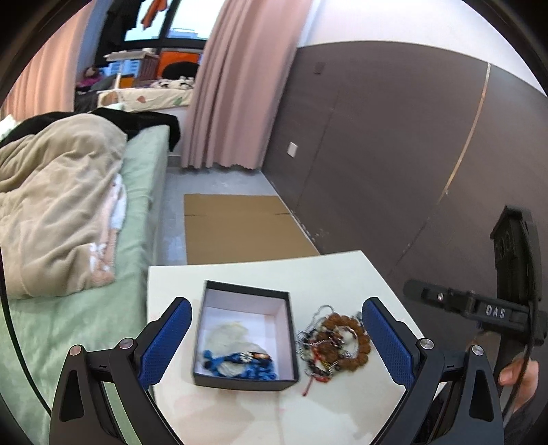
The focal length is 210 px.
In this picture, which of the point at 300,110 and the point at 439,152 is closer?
the point at 439,152

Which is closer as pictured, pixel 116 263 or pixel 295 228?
pixel 116 263

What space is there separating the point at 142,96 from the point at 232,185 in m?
1.018

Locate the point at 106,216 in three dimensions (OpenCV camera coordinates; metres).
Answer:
(-0.320, -0.041, 0.304)

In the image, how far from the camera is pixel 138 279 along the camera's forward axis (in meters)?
0.275

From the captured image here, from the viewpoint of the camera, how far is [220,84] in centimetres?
112.7

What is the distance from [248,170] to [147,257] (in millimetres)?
1580

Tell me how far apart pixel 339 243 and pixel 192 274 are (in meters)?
0.840

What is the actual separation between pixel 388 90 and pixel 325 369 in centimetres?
99.7

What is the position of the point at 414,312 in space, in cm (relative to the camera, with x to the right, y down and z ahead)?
(51.5, 27.7, 62.7)

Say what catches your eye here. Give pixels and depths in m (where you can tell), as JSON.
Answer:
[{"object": "cream table", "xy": [336, 274], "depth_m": 0.393}, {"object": "black open box", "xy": [286, 330], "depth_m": 0.230}, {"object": "dark wall panel", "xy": [393, 154], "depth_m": 0.695}, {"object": "blue beaded bracelet", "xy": [239, 365]}, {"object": "bed", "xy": [69, 205]}]

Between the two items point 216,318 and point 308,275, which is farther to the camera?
point 308,275

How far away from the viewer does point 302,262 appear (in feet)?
1.296

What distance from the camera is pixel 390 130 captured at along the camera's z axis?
0.687 metres

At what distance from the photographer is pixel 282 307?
0.852 ft

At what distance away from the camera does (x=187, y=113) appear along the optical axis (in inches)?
46.60

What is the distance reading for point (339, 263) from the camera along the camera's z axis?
418 mm

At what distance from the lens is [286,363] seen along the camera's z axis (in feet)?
0.685
